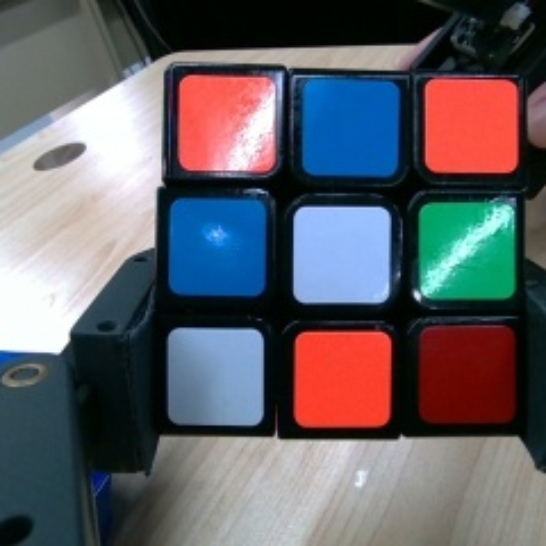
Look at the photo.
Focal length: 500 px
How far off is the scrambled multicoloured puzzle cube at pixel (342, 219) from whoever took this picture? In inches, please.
It's 3.1 in away.
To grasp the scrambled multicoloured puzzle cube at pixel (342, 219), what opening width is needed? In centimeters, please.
5.8 cm or so.
